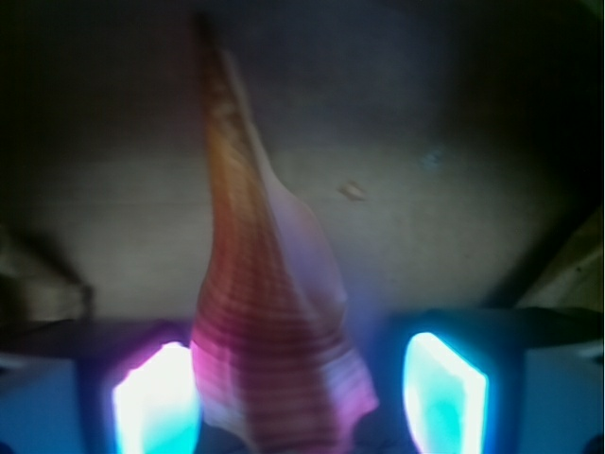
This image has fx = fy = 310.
Give me the range from the camera to the point at x=109, y=105. Answer in a sentence.
=> I'd estimate 6.6 cm.
How far back from the lens is the point at x=44, y=87? Tell me briefly.
=> 6.3 cm.
Tell me how far into the scene the point at x=108, y=164 sits, measured from the camera. Answer in a sentence.
=> It's 6.8 cm away.
